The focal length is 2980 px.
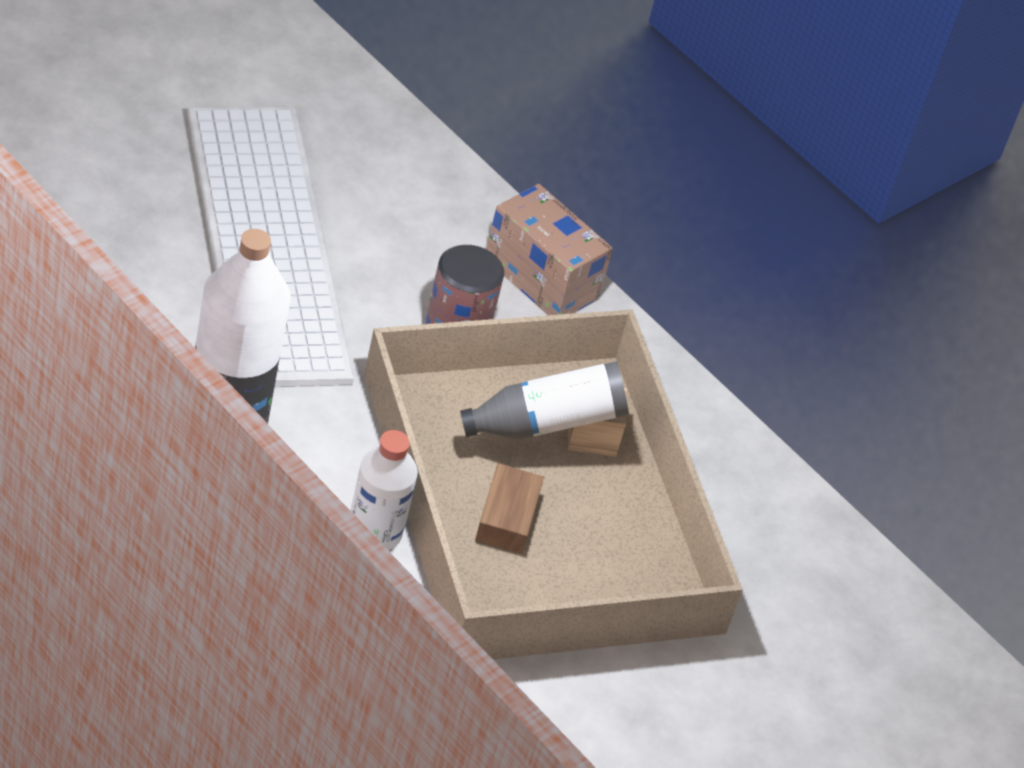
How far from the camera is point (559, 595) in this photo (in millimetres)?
3118

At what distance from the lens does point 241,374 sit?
3035 mm

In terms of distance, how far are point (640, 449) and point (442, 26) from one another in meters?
1.550

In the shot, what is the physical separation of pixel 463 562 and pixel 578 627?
155 mm

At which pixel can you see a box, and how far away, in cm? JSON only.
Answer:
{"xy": [548, 252], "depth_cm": 334.5}

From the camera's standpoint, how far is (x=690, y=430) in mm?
3316

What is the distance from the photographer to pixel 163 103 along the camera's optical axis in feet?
11.555

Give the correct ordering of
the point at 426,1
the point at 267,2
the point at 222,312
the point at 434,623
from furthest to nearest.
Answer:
the point at 426,1 → the point at 267,2 → the point at 222,312 → the point at 434,623

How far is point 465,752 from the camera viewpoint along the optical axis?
2.410m

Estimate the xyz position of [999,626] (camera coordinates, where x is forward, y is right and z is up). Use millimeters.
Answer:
(4034, 660, -328)

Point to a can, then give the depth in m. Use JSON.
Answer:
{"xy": [465, 285], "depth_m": 3.250}

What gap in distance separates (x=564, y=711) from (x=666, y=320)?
1376 mm

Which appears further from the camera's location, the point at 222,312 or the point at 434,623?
the point at 222,312

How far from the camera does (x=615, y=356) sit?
336.5 centimetres

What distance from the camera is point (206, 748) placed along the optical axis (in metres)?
2.777

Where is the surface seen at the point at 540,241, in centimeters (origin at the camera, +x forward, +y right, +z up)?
(335.3, 3.2, 16.0)

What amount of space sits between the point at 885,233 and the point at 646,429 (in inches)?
52.70

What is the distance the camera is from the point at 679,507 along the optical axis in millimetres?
3210

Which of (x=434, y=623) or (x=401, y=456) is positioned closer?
(x=434, y=623)
